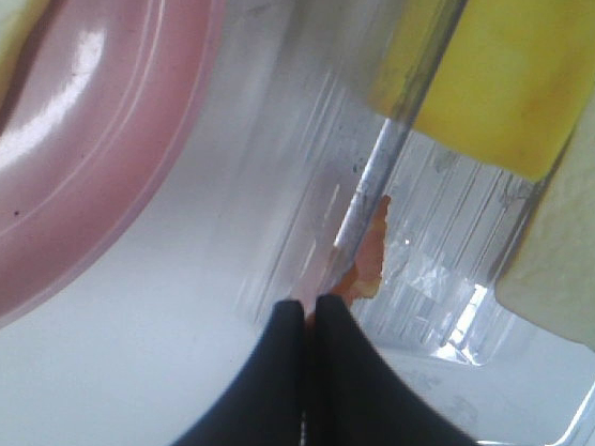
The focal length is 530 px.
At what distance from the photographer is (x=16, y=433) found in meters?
0.19

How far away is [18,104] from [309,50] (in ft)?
0.28

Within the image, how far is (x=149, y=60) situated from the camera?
14.1 centimetres

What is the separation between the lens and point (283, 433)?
0.07 meters

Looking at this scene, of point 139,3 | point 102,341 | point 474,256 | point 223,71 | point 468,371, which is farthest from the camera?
point 468,371

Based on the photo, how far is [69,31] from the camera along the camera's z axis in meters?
0.14

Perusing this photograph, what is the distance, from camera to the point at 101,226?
0.14 m

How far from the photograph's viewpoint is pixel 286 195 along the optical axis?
0.19 m

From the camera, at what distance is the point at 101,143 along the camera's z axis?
14.8 centimetres

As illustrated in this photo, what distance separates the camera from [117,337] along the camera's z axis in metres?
0.19

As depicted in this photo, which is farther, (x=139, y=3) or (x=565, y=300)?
(x=565, y=300)

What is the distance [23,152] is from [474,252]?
17.1 centimetres

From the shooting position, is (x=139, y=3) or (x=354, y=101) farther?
(x=354, y=101)

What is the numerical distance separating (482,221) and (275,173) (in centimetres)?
9.3

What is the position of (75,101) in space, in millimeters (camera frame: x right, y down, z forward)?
(-61, -33, 146)

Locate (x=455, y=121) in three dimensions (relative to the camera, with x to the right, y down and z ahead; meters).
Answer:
(0.035, -0.023, 0.119)

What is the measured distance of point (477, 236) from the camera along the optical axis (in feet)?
0.73

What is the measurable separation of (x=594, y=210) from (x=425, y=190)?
2.32 inches

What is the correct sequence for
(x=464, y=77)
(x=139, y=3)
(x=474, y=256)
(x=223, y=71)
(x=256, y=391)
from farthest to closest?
(x=474, y=256) → (x=223, y=71) → (x=139, y=3) → (x=464, y=77) → (x=256, y=391)

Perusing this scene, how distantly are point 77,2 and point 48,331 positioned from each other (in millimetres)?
104

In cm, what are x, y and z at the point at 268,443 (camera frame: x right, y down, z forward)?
(-0.4, 2.7, 6.8)

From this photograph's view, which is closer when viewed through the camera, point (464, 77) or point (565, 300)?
point (464, 77)

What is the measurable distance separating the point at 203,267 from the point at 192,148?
44mm
